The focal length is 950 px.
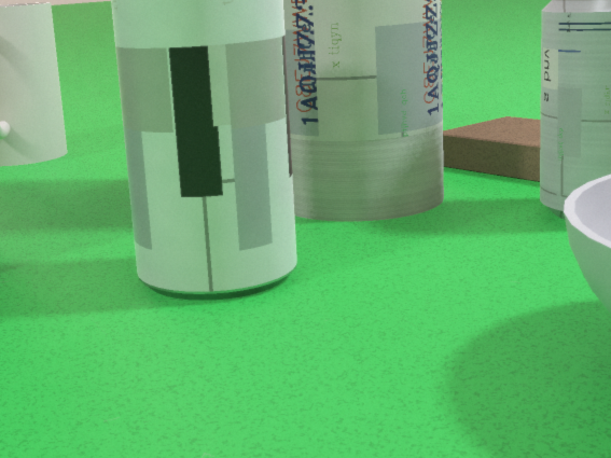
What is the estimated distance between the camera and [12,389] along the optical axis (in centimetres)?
29.6

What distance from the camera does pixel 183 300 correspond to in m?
0.37

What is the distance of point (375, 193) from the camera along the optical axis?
464 millimetres

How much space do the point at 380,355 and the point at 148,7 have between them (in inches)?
5.79

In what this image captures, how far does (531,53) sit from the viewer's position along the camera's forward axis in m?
1.19

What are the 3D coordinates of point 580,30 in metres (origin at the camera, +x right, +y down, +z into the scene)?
(0.119, -0.086, 0.418)

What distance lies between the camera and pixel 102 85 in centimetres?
110.6

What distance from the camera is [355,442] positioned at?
0.26 m

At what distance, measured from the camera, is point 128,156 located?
0.37m

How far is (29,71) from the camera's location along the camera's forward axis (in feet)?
2.11

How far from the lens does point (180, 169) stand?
1.148 feet

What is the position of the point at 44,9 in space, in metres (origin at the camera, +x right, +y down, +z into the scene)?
(-0.181, -0.153, 0.649)

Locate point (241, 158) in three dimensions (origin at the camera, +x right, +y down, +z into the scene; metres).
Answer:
(-0.024, -0.026, 0.352)
